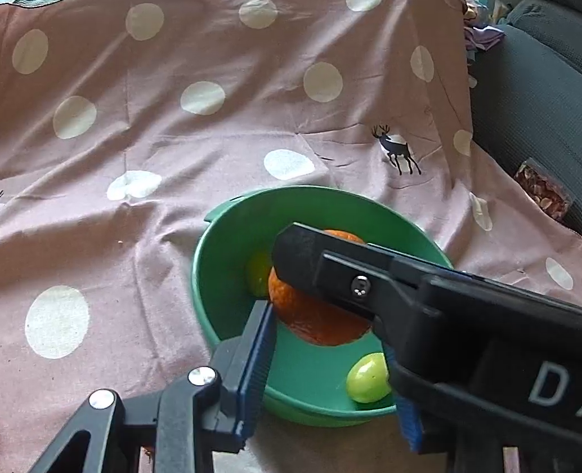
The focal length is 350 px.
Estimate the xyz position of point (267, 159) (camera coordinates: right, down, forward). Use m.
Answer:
(-0.033, -0.102, 0.450)

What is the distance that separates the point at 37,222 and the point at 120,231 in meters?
0.092

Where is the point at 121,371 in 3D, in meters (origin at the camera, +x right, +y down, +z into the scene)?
(-0.133, 0.103, 0.229)

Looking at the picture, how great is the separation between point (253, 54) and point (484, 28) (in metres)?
0.585

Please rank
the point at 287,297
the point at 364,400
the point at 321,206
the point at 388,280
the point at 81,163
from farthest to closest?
1. the point at 81,163
2. the point at 321,206
3. the point at 364,400
4. the point at 287,297
5. the point at 388,280

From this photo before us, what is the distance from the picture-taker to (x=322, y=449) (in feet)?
0.704

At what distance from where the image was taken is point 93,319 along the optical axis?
0.256 metres

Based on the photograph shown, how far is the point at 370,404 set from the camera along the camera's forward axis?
0.789ft

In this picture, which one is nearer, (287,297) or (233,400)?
(233,400)

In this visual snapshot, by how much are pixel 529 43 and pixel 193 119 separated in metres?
0.791

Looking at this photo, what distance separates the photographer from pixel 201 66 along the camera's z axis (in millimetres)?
493

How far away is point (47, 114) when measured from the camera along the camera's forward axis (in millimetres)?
380

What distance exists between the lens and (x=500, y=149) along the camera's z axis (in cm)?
58.3

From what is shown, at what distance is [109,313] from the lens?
0.858ft

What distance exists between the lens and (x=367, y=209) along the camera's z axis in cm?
31.1

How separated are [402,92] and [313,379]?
0.489 metres

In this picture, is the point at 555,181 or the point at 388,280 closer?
the point at 388,280

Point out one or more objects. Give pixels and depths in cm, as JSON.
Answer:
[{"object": "yellow-green fruit", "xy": [368, 378], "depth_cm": 23.4}, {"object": "bowl", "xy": [218, 245], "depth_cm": 25.9}, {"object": "held orange", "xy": [317, 318], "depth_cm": 10.6}, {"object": "grey sofa", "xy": [568, 82], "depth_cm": 52.8}, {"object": "pink polka-dot cloth", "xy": [106, 127], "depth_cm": 40.7}]
